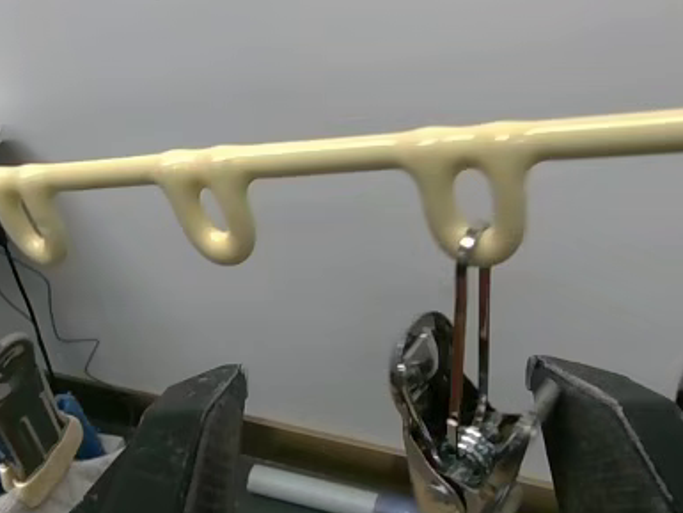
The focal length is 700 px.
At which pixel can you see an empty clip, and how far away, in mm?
(453, 455), 102 mm

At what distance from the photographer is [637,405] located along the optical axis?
79 millimetres

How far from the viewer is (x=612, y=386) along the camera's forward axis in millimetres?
86

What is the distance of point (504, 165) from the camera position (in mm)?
95

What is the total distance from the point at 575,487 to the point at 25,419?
0.392 feet

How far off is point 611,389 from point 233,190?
0.212 ft

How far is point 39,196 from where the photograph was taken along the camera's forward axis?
0.132 metres

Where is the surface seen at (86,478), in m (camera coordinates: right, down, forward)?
(-0.066, 0.057, 0.172)

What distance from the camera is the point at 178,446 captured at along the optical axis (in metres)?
0.075

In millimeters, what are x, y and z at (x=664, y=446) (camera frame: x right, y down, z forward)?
(34, 20, 72)

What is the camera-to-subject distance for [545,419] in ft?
0.319

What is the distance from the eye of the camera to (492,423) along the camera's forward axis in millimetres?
103

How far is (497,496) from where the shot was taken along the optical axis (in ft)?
0.336
